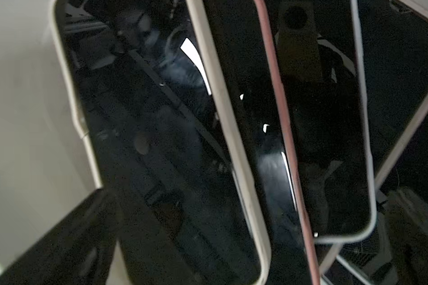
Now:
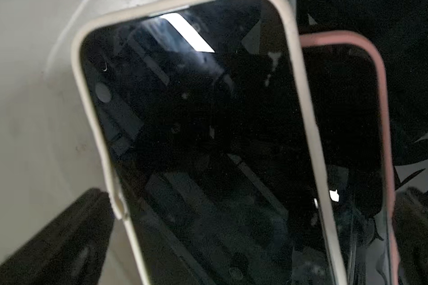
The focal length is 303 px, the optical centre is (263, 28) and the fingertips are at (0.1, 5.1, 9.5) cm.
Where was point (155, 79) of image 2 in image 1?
[99, 21]
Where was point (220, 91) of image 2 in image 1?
[141, 26]
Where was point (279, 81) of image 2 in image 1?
[180, 14]
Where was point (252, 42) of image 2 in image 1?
out of view
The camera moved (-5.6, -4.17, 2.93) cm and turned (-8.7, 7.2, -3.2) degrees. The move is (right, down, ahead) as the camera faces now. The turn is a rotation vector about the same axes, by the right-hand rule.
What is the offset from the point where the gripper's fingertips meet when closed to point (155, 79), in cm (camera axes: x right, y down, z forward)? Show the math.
Match in image 1: (99, 21)
Lens distortion: small
Corrected for the turn = (99, 21) rotated by (8.7, -7.2, 3.2) degrees = (44, -39)
Disparity in y = -39 − 79 = -118 px
Pixels from centre = -39 − 28 = -67 px
Depth = (focal length × move down − pixels from centre × move ahead) ÷ disparity = (303 × (-4.17) − (-67) × 2.93) ÷ (-118) = (-1263.51 − (-196.31)) ÷ (-118) = -1067.2 ÷ (-118) = 9.0 cm
Right of the camera = (x − centre x) × depth ÷ focal length = (155 − 263) × 9.0 ÷ 303 = -3.2 cm
Down from the camera = (y − centre y) × depth ÷ focal length = (79 − 28) × 9.0 ÷ 303 = 1.5 cm
Offset = (right, down, depth) − fingertips = (-3.2, 1.5, 9.0) − (0.1, 5.1, 9.5) = (-3.3, -3.6, -0.5) cm
If I closed now, would that point be between the fingertips? no
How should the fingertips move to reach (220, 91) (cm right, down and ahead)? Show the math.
Match in image 1: (141, 26)
Lens distortion: small
Corrected for the turn = (141, 26) rotated by (8.7, -7.2, 3.2) degrees = (93, -31)
Disparity in x = 93 − 220 = -127 px
Pixels from centre = 93 − 263 = -170 px
Depth = (focal length × move right − pixels from centre × move ahead) ÷ disparity = (303 × (-5.6) − (-170) × 2.93) ÷ (-127) = (-1696.8 − (-498.1)) ÷ (-127) = -1198.7 ÷ (-127) = 9.4 cm
Right of the camera ≈ -1.4 cm
Down from the camera ≈ 1.8 cm
Offset = (right, down, depth) − fingertips = (-1.4, 1.8, 9.4) − (0.1, 5.1, 9.5) = (-1.5, -3.3, -0.1) cm
If I closed now, would that point be between the fingertips? no
